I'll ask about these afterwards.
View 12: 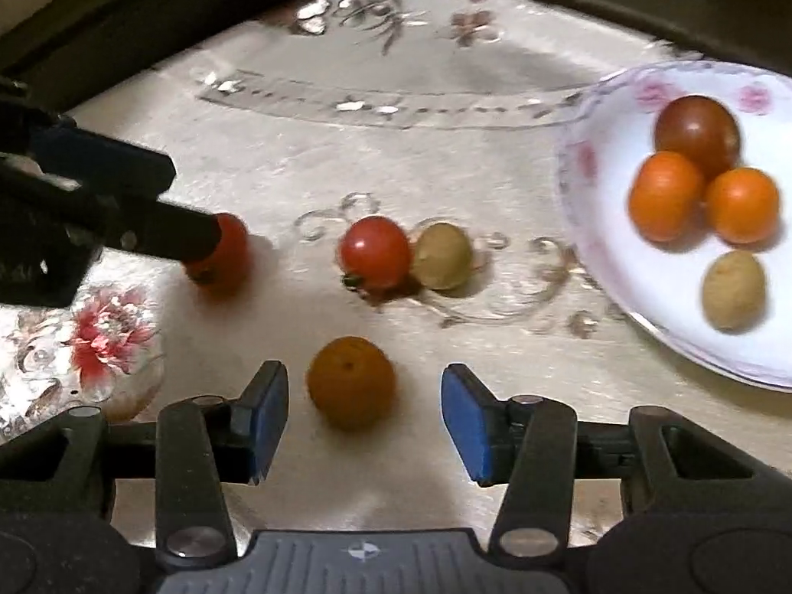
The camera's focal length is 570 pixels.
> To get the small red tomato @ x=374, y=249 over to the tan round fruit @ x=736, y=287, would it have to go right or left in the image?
right
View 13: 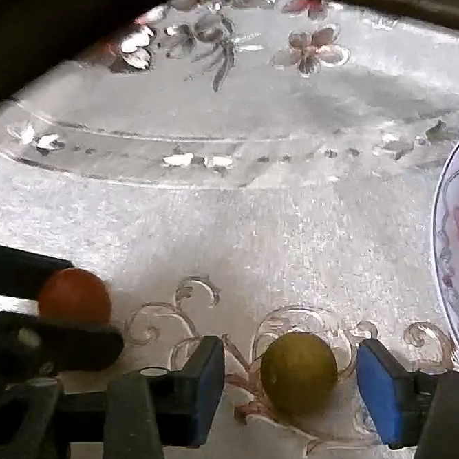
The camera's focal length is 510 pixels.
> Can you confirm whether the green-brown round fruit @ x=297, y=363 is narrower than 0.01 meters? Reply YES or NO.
NO
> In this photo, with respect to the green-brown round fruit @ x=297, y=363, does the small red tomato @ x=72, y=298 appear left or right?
left
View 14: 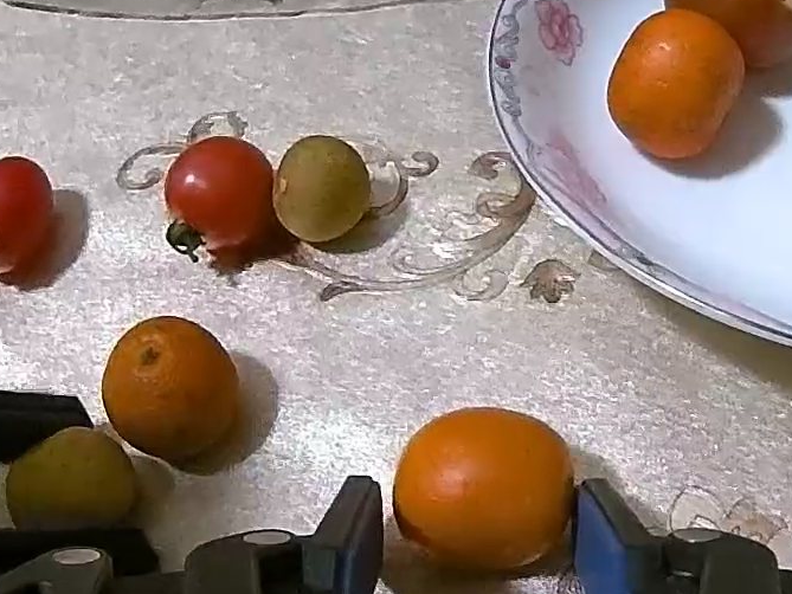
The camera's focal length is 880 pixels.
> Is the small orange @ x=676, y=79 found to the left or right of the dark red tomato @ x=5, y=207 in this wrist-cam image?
right
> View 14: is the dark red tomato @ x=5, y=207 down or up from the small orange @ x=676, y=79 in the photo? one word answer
down
